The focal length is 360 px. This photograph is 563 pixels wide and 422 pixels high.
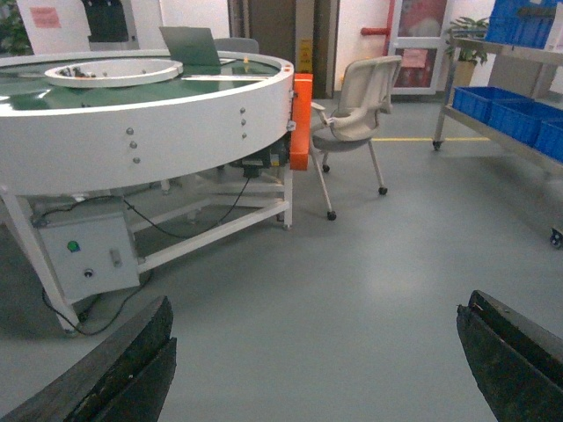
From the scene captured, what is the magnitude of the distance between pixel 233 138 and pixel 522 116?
6.032ft

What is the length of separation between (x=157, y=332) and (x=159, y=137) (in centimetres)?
108.1

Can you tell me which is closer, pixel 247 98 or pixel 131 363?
pixel 131 363

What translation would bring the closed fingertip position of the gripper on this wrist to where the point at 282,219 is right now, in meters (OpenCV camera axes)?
(-0.053, -0.032, 1.981)

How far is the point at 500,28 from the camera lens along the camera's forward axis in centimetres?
244.2

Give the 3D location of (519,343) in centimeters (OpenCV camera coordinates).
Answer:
(5.1, 2.8, 8.0)

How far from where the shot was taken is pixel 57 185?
1.033 metres

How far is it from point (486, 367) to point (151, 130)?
3.641ft

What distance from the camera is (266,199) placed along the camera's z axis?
195.7cm

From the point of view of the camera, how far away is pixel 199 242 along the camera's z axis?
161.8cm

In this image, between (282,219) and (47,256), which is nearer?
(47,256)

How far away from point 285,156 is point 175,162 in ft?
2.010

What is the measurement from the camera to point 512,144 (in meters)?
2.166

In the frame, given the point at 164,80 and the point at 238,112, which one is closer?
the point at 238,112

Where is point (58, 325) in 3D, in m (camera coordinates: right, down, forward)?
(-0.920, 0.416, 1.404)

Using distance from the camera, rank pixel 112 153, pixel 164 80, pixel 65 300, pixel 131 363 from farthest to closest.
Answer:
pixel 164 80, pixel 65 300, pixel 112 153, pixel 131 363

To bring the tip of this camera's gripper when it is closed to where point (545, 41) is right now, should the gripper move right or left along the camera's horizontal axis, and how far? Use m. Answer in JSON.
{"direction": "right", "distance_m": 1.460}

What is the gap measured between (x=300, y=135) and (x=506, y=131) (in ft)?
4.928

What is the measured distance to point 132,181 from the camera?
1089mm

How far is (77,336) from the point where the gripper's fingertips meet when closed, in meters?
1.564

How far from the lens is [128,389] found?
0.252ft

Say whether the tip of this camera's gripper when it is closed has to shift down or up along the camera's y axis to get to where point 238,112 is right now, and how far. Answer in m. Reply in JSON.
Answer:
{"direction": "up", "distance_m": 0.397}

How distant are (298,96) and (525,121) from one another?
1439 millimetres

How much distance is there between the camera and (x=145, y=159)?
3.545ft

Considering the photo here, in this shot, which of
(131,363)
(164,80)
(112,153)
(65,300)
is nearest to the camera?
(131,363)

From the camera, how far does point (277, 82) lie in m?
1.373

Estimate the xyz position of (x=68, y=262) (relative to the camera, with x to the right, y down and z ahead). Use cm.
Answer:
(-75.5, 14.1, 120.2)
